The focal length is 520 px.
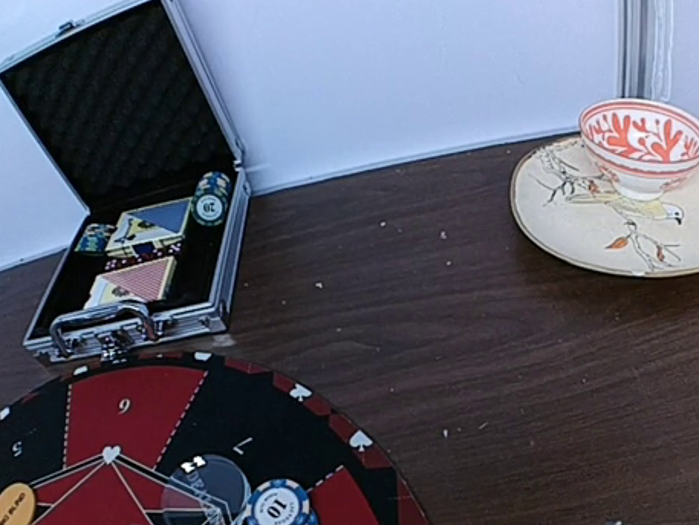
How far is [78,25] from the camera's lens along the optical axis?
405 millimetres

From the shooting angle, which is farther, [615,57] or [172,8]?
[615,57]

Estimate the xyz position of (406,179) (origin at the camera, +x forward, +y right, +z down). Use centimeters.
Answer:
(51.4, 5.6, -8.3)

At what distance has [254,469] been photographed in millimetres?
308

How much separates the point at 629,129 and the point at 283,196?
351mm

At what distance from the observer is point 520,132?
546mm

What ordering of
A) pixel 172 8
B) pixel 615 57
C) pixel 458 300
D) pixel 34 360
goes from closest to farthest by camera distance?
pixel 458 300 → pixel 172 8 → pixel 34 360 → pixel 615 57

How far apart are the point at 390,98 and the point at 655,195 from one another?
0.914ft

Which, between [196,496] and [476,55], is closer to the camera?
[196,496]

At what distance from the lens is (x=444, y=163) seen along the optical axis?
52.1 cm

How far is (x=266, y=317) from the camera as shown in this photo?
413 millimetres

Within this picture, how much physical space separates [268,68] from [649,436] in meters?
0.460

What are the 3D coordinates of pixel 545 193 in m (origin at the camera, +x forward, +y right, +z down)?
(0.427, 0.169, -0.061)

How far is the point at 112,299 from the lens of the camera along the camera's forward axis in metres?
0.439

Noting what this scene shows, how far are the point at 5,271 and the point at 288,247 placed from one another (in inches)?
16.75

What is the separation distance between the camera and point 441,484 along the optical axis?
0.276 metres

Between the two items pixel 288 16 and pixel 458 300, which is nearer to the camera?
pixel 458 300

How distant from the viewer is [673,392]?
275 mm

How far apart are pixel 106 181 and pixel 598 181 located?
1.679 feet

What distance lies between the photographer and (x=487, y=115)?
53.5 cm

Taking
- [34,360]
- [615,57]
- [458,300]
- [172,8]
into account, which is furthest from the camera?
[615,57]

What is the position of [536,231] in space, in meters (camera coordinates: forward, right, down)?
(0.383, 0.144, -0.025)

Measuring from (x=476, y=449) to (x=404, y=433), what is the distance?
0.046 metres
